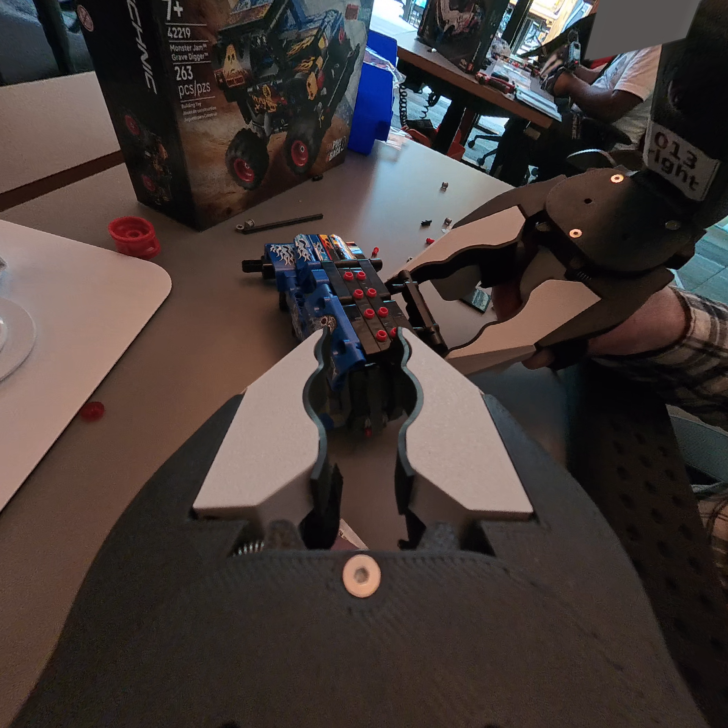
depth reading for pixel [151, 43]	7.4 inches
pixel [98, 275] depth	9.1 inches
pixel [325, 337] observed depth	4.9 inches
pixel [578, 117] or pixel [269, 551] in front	pixel [269, 551]
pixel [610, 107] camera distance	52.5 inches
